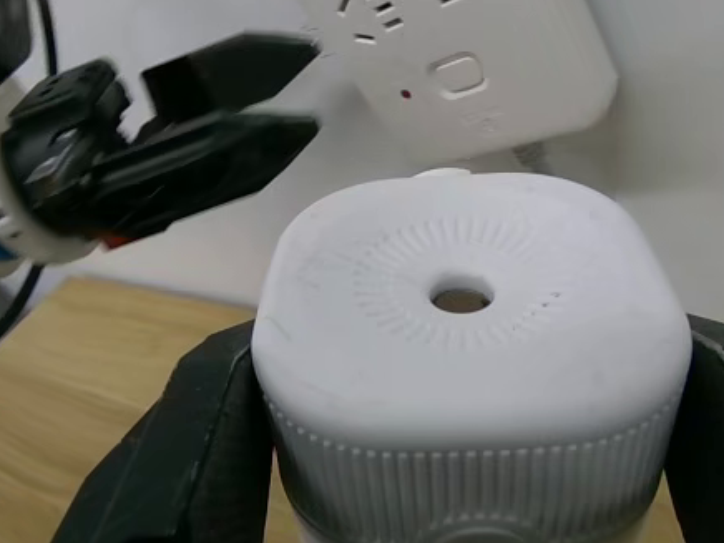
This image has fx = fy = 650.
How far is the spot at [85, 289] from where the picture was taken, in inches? 24.7
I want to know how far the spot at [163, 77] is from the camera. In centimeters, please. 25.0
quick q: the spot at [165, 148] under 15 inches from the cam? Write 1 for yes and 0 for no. 1
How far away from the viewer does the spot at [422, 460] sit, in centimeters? 6.8
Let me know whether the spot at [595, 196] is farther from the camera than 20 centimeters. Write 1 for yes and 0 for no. 0
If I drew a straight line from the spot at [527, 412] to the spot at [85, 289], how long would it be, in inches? 24.6
